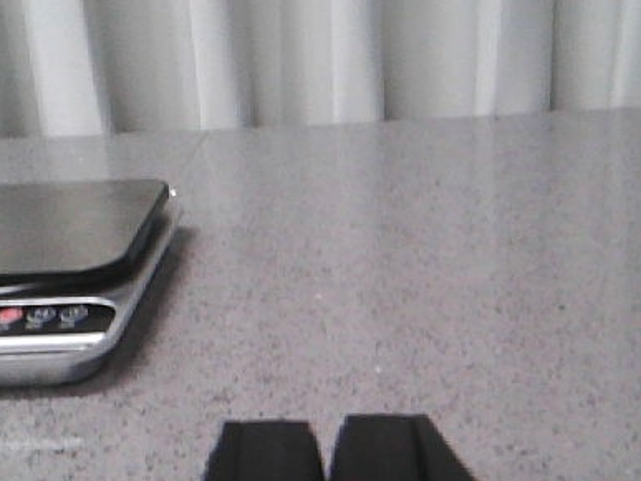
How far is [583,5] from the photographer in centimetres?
75.5

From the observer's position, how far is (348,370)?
345 millimetres

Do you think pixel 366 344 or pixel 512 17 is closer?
pixel 366 344

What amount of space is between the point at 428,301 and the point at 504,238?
97 millimetres

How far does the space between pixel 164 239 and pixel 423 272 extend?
0.143m

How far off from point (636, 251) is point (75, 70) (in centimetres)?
54.7

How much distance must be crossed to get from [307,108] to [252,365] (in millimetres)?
479

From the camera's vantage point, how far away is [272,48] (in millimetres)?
778

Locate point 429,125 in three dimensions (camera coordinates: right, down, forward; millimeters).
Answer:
(101, -106, 757)

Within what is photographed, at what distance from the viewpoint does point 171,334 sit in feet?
1.260

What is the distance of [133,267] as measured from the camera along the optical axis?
39.8 centimetres

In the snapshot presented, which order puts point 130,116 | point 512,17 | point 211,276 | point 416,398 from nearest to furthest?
point 416,398, point 211,276, point 512,17, point 130,116

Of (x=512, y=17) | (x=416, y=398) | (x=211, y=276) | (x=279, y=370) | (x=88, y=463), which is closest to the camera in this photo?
(x=88, y=463)

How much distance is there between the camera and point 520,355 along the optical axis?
0.349 meters

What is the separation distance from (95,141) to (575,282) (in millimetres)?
509

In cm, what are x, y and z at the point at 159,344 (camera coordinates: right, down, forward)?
(-7.4, 4.8, 37.6)

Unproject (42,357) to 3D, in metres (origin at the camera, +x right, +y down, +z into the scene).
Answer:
(-0.112, 0.047, 0.328)

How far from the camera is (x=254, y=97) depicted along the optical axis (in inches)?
31.35

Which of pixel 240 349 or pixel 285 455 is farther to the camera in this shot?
pixel 240 349

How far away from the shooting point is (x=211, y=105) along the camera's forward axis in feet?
2.583

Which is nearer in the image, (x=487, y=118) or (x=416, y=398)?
(x=416, y=398)

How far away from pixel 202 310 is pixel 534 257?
18.2 cm

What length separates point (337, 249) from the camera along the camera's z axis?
47.7cm
